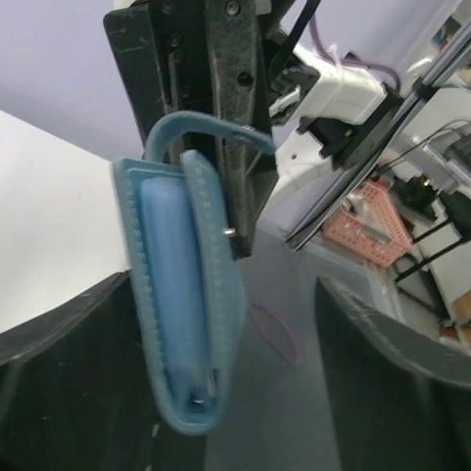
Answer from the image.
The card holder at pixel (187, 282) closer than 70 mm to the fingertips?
Yes
